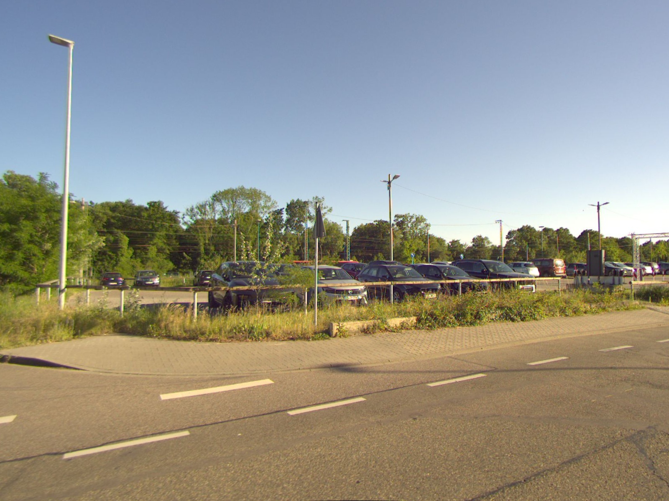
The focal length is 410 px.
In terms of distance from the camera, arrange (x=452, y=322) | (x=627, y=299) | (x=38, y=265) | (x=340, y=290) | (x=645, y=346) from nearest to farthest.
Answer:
1. (x=645, y=346)
2. (x=452, y=322)
3. (x=340, y=290)
4. (x=627, y=299)
5. (x=38, y=265)

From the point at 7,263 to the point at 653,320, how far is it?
23.6 meters

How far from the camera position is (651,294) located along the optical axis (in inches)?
608

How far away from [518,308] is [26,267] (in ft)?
69.6

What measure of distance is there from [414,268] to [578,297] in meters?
5.85

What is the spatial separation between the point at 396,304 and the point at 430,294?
139cm

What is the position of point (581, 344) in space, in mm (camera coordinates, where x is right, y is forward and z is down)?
(4492, 7219, 1643)

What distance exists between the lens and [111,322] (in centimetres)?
1077

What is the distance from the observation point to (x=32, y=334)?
31.6ft

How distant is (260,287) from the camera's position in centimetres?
1184

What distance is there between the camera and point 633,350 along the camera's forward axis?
6353 millimetres

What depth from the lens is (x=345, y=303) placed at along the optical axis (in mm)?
11306

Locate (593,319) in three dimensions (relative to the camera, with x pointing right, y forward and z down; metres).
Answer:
(6.74, 10.31, 1.72)

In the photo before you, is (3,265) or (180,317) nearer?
(180,317)

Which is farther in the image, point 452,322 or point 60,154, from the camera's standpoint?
point 60,154

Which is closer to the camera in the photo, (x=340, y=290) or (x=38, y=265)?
(x=340, y=290)

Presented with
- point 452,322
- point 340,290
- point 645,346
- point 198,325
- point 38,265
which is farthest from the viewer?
point 38,265

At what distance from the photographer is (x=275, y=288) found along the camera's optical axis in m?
11.0

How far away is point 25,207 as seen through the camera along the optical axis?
1789 centimetres

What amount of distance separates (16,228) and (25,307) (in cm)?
812

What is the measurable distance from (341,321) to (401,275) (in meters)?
4.77

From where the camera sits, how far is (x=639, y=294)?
1586 centimetres

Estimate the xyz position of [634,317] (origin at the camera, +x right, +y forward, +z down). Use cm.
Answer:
(814, 1071, 175)
